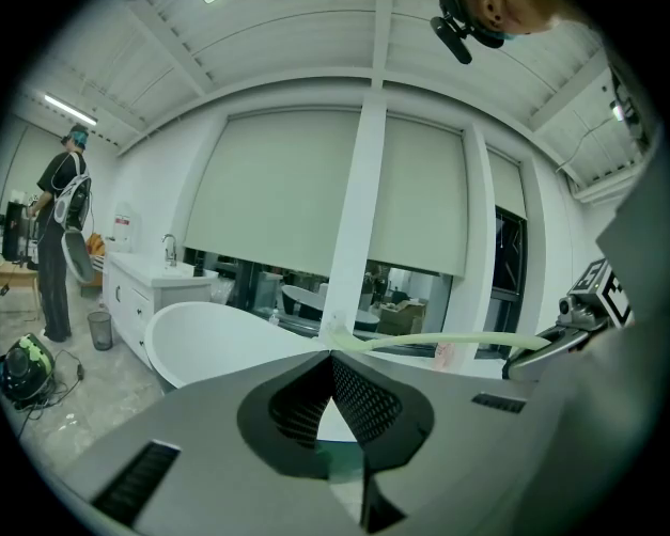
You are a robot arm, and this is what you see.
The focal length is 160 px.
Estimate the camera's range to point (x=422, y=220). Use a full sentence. The camera is separated from point (x=422, y=220) by 107 centimetres.
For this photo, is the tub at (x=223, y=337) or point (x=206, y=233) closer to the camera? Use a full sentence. The nearer to the camera, of the tub at (x=223, y=337) and point (x=206, y=233), is the tub at (x=223, y=337).
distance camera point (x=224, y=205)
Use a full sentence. The z-distance from the camera to point (x=224, y=205) is 122 centimetres.
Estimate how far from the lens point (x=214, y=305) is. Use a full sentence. Point (x=214, y=305) is at a depth of 82 centimetres.
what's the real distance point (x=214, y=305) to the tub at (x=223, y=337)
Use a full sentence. Point (x=214, y=305) and the tub at (x=223, y=337) are 20 centimetres apart.
